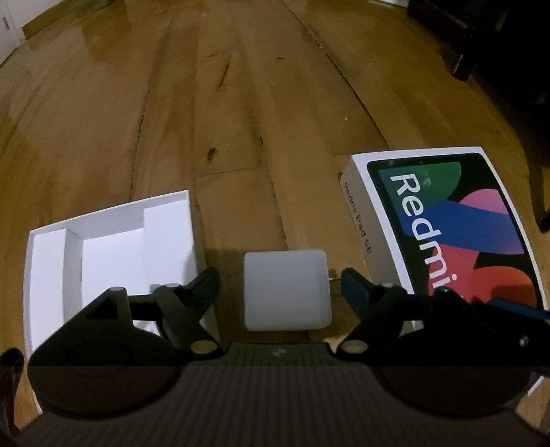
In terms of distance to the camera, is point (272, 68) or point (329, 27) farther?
point (329, 27)

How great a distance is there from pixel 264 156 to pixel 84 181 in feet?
0.656

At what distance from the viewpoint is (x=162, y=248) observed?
0.523 ft

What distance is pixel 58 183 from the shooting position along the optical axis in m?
0.217

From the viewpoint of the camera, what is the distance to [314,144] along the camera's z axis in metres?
0.249

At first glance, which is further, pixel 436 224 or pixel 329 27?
pixel 329 27

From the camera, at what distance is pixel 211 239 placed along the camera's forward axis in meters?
0.199

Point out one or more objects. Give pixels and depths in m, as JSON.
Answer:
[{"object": "white cardboard tray", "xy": [110, 240], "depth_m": 0.188}, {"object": "white square plastic charger", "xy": [287, 289], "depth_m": 0.154}]

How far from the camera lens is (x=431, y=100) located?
0.311 m

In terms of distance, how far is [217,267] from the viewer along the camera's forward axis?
0.619 ft

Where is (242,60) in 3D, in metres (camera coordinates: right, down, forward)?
(-0.051, -0.226, 0.322)

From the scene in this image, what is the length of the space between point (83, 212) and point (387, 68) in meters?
0.464

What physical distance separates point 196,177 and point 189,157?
0.026m

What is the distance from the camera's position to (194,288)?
0.116 meters

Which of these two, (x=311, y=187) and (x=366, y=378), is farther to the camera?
(x=311, y=187)

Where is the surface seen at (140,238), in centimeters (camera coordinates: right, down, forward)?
(-11.4, 1.9, 19.1)

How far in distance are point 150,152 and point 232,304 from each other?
0.174m

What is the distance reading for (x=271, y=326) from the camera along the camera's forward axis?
14.6 cm
